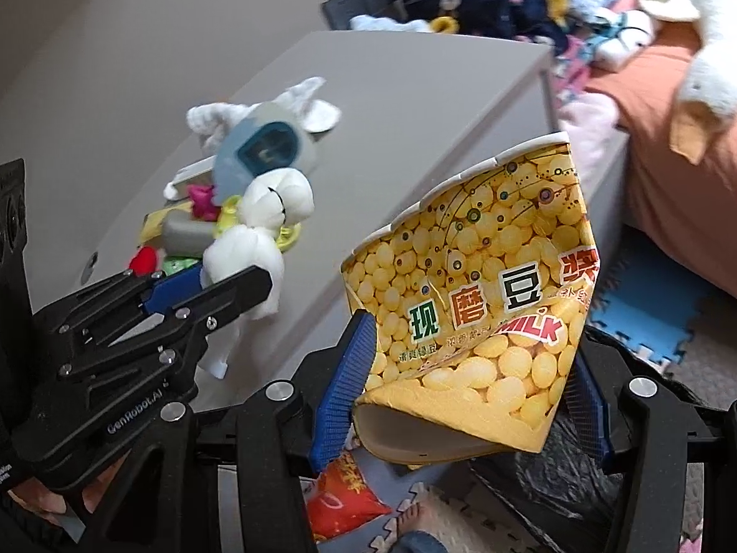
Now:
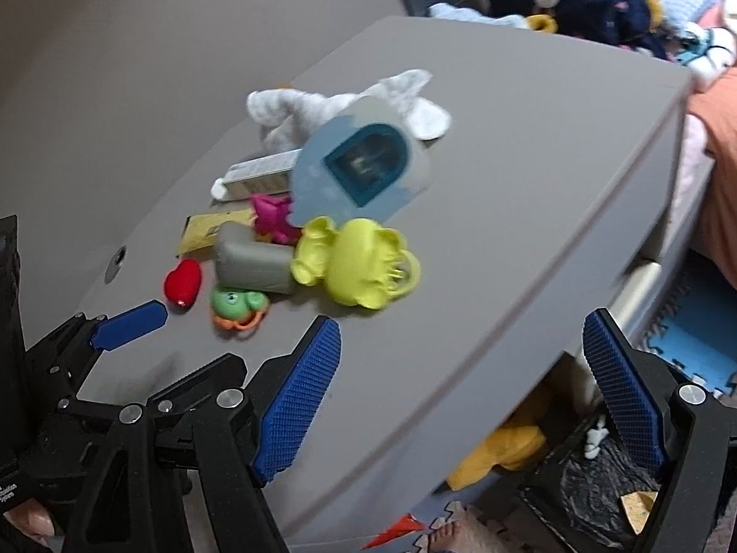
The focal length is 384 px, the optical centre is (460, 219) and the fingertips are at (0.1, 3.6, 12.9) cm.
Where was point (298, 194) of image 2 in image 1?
[218, 180]
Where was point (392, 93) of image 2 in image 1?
[296, 98]
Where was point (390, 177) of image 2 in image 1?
[286, 162]
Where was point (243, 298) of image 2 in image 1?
[182, 263]
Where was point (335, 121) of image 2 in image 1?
[243, 122]
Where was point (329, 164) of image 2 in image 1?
[240, 156]
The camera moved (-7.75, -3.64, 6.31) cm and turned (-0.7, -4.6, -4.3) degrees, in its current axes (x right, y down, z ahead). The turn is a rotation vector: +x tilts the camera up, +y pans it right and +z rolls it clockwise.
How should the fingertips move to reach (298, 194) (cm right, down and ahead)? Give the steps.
In image 1: (218, 180)
Lens distortion: too large to triangulate
Depth by eye ≈ 24.6 cm
Right of the camera ≈ -11.2 cm
Down from the camera ≈ -1.7 cm
From the fingertips = (right, down, depth) − fingertips = (-11.2, -1.7, 24.6) − (0.1, 3.6, 12.9) = (-11.3, -5.3, 11.7) cm
Between the fingers? no
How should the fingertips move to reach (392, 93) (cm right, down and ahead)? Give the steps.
In image 1: (296, 98)
Lens distortion: too large to triangulate
Depth by eye ≈ 32.6 cm
Right of the camera ≈ -6.1 cm
Down from the camera ≈ -11.2 cm
From the fingertips = (right, down, depth) − fingertips = (-6.1, -11.2, 32.6) − (0.1, 3.6, 12.9) = (-6.2, -14.8, 19.7) cm
Between the fingers? no
